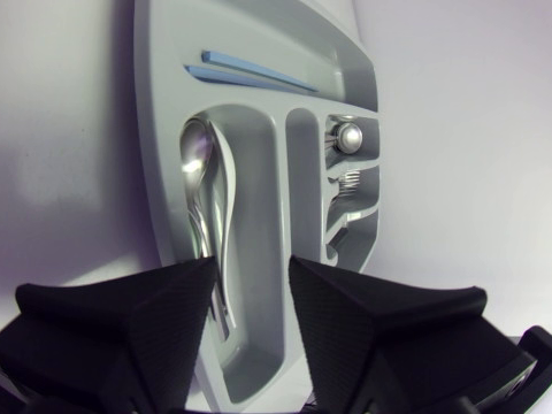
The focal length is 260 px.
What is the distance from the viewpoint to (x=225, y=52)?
0.144 m

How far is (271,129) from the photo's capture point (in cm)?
13.0

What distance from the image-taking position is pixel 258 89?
117 millimetres

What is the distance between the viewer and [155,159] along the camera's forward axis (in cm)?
8.2

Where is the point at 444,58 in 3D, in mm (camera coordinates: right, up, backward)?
(408, 340, -448)

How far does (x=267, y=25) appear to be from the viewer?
171 mm

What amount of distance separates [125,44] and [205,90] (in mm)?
50

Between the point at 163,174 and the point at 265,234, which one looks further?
the point at 265,234

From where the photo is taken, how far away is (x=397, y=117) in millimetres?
568

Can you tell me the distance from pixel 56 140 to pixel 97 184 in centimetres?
2.6

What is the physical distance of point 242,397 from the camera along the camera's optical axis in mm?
150

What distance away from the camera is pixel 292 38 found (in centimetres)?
20.9

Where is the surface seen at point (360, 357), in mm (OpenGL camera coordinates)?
(23, -40, -59)

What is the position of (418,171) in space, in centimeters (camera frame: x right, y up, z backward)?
(36.1, 8.4, -58.9)

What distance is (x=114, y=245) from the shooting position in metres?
0.100

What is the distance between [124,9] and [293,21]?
138 mm

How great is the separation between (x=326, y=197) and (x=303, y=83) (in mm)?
125

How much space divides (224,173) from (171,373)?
0.115 meters

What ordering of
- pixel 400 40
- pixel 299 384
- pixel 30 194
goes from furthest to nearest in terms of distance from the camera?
pixel 400 40 > pixel 299 384 > pixel 30 194

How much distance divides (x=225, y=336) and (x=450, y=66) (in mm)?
674

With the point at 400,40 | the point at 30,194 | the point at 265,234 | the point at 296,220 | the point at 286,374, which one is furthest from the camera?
the point at 400,40

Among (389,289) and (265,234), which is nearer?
(389,289)

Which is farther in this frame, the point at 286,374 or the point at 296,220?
the point at 286,374
